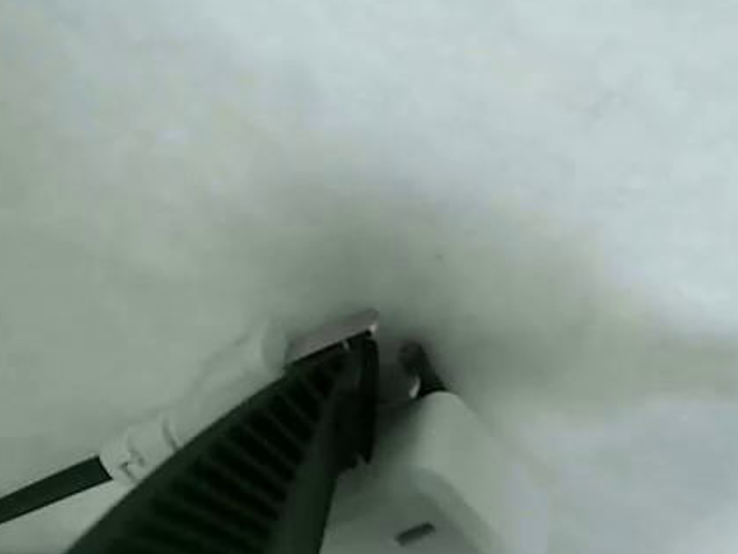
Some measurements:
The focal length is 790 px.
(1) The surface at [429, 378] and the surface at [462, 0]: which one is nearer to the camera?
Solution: surface at [462, 0]
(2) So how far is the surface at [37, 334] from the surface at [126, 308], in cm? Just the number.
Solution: 1.9
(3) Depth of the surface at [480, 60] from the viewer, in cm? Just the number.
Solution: 11.9
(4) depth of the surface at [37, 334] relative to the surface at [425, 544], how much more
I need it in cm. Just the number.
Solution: 2.2
